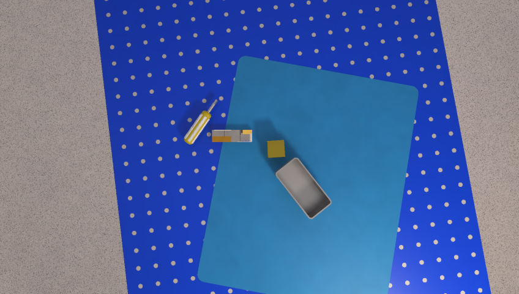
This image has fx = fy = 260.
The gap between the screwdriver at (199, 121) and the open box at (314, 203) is 168 mm.
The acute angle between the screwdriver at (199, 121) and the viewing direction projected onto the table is 36°.
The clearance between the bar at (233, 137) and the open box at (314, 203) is 76 mm.
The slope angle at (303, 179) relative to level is 0°.
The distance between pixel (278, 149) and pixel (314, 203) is 135 mm.
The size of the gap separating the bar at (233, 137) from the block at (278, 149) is 30 mm.
